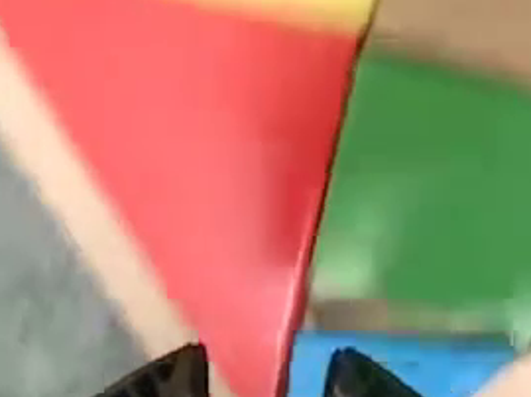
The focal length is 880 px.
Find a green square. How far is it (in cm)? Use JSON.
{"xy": [465, 171], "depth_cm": 12.6}
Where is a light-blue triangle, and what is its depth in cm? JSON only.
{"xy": [447, 368], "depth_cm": 13.7}
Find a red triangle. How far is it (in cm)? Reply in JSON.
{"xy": [197, 109], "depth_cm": 13.5}
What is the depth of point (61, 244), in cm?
16.6
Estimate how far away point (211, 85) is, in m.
0.133
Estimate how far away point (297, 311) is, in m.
0.143
